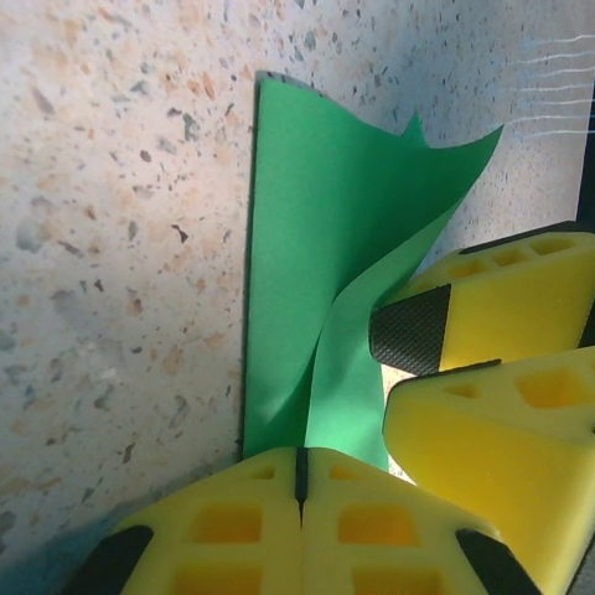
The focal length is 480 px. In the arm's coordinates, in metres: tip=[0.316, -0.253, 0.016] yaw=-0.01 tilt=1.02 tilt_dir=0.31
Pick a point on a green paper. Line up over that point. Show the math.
Green paper: at (355, 198)
Where the gripper would land: (302, 474)
Gap right in the image ≈ 0.027 m
Gap up in the image ≈ 0.052 m
Image right, in the arm's axes = (cos(yaw), sin(yaw)) = (cos(-0.01), sin(-0.01)) = (1.000, -0.010)
Image up, in the arm's axes = (-sin(yaw), cos(yaw)) = (0.010, 1.000)
Move = gap right · image right + gap up · image up = 0.027 · (1.000, -0.010) + 0.052 · (0.010, 1.000) = (0.028, 0.052) m
Target = tip + move = (0.316, -0.253) + (0.028, 0.052) = (0.344, -0.201) m
Length of the move = √(0.028² + 0.052²) = 0.059 m
Already lined up (within 0.02 m)? 0.059 ≥ 0.02, so no
